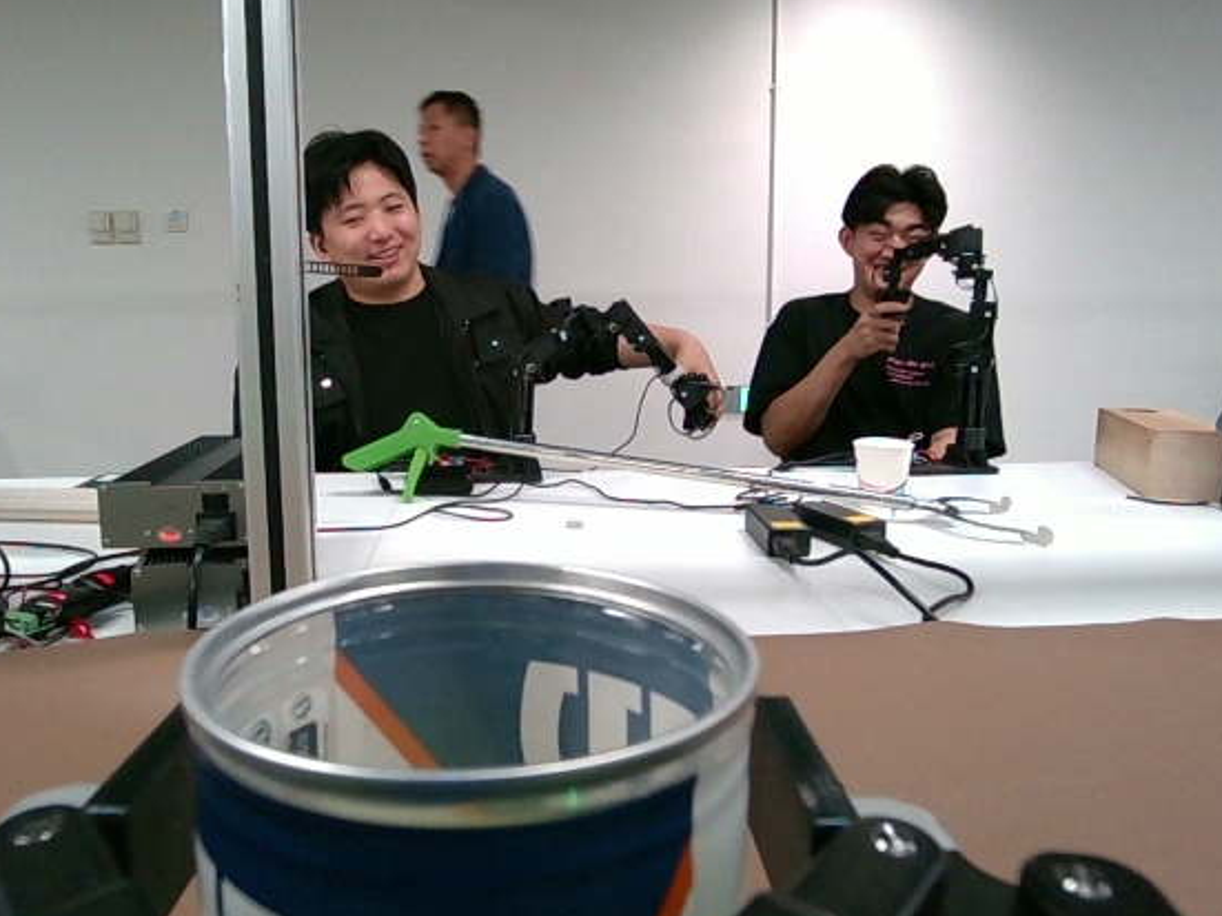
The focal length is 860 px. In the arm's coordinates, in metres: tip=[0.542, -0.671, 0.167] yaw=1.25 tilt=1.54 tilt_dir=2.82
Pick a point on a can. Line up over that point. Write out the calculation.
Can: pixel (444, 750)
Where the gripper would land: below the picture
Gap right in the picture ≈ -0.007 m
Gap up in the picture ≈ -0.017 m (measured in the arm's xy plane; from this camera angle, the point appears above the landing spot)
Picture right, in the arm's axes = (cos(yaw), sin(yaw)) = (cos(1.25), sin(1.25)) = (0.315, 0.949)
Picture up, in the arm's axes = (-sin(yaw), cos(yaw)) = (-0.949, 0.315)
Move = gap right * picture right + gap up * picture up = -0.007 * (0.315, 0.949) + (-0.017) * (-0.949, 0.315) = (0.014, -0.012) m
Target = tip + move = (0.542, -0.671) + (0.014, -0.012) = (0.556, -0.683) m
Length of the move = sqrt(0.014^2 + (-0.012)^2) = 0.018 m
Lined up before moving (within 0.02 m)? 0.018 < 0.02, so yes
